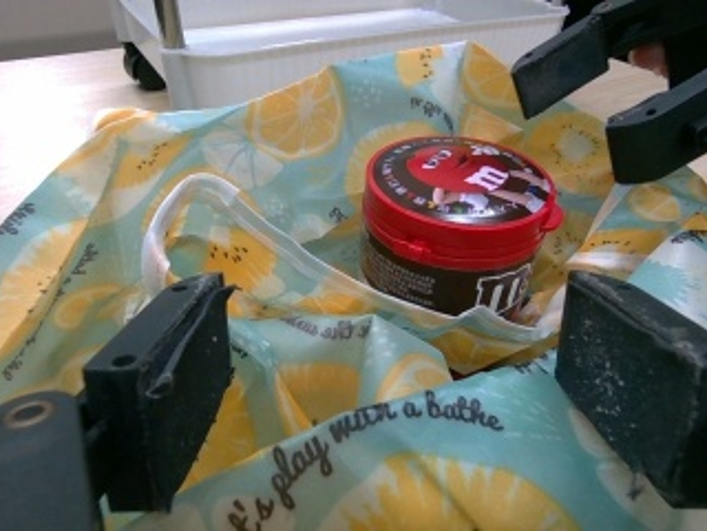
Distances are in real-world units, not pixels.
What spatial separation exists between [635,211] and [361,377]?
0.382 ft

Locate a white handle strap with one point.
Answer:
[157,237]

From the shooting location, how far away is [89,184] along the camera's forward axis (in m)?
0.14

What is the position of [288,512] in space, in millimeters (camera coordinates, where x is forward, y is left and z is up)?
(72, 10, -37)

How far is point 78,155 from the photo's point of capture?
0.13 m

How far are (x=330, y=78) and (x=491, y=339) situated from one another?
0.384ft

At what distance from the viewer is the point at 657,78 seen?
0.52 metres

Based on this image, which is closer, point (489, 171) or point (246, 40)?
point (489, 171)

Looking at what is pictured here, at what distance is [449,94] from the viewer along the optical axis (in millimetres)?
204

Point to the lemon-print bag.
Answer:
[277, 441]

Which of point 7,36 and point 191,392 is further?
point 7,36

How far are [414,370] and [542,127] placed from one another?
163 mm

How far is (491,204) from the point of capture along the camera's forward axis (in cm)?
14.8

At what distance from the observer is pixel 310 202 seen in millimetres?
197

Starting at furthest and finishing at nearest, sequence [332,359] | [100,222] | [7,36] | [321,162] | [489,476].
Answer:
[7,36], [321,162], [100,222], [332,359], [489,476]

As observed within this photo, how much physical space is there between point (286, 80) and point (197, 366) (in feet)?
0.79

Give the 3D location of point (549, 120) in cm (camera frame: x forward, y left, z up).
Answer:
(21.9, -9.0, 6.7)

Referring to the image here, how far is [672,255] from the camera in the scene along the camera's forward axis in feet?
0.42

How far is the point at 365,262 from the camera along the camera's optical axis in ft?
0.55
